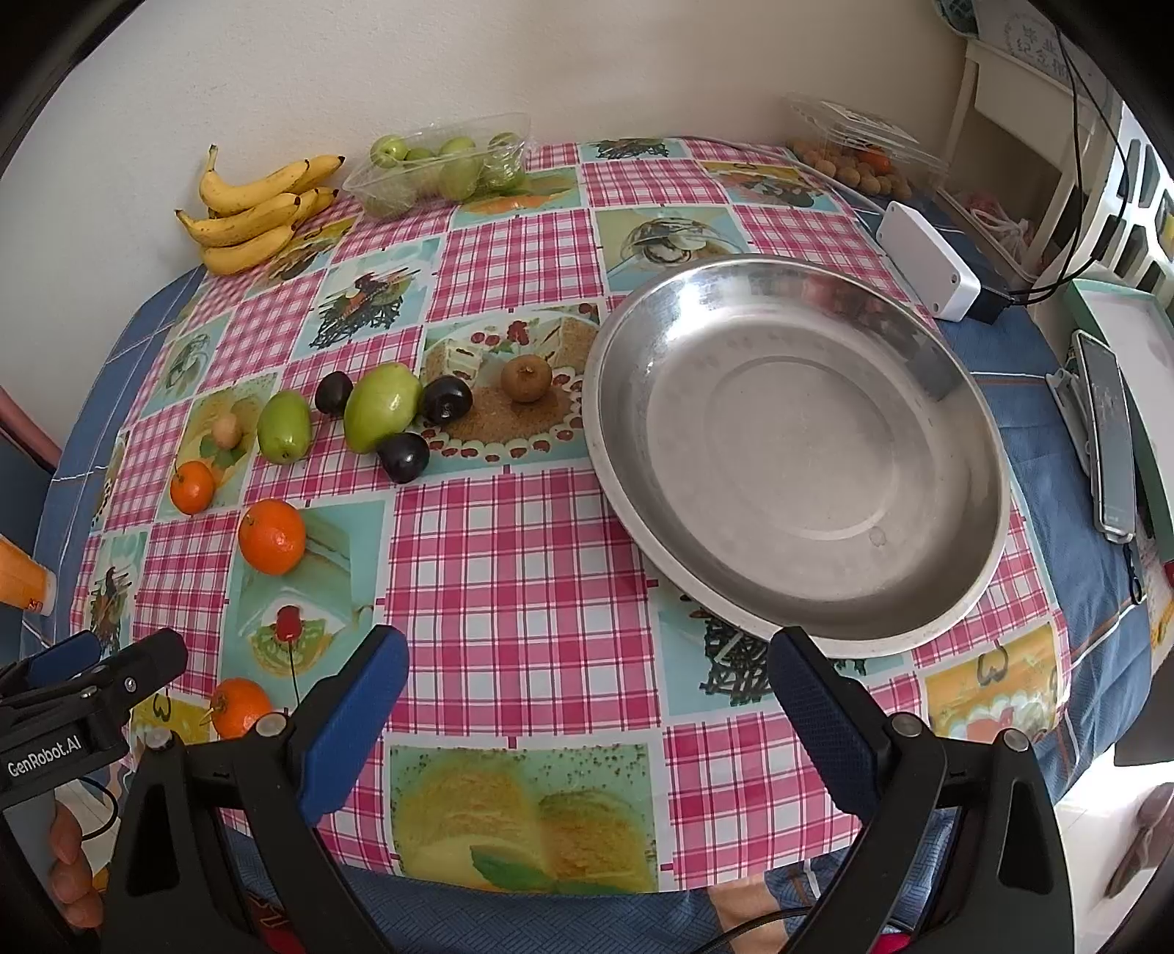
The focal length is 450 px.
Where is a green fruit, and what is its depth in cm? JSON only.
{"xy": [381, 409], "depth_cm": 20.8}
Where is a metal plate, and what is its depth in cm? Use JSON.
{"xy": [805, 461], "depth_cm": 20.7}
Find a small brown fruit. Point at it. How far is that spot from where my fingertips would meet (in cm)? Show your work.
Where the fingertips would meet: at (588, 628), depth ≈ 12.9 cm
Small brown fruit: at (527, 376), depth ≈ 21.7 cm
Forward = object depth − fingertip depth = 21.7 − 12.9 = 8.8 cm
Right of the fingertips ≈ -3.0 cm
Down from the fingertips ≈ -10.1 cm
Total distance = √(forward² + right² + down²) = √(8.8² + (-3.0)² + (-10.1)²) = 13.7 cm
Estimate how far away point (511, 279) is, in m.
0.28
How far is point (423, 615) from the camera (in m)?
0.19
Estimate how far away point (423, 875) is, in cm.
13.6
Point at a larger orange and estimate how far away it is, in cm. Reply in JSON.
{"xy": [271, 534], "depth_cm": 18.2}
